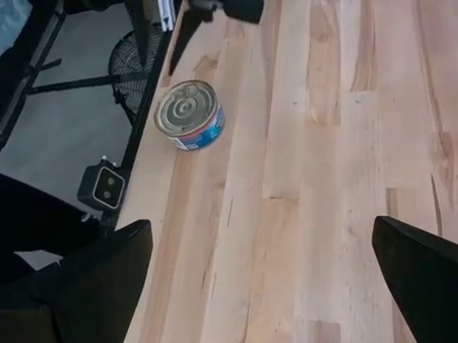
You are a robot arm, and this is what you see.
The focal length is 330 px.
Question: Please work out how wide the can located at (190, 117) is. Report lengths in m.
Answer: Roughly 0.082 m

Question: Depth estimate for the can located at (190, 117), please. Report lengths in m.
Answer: Roughly 0.409 m

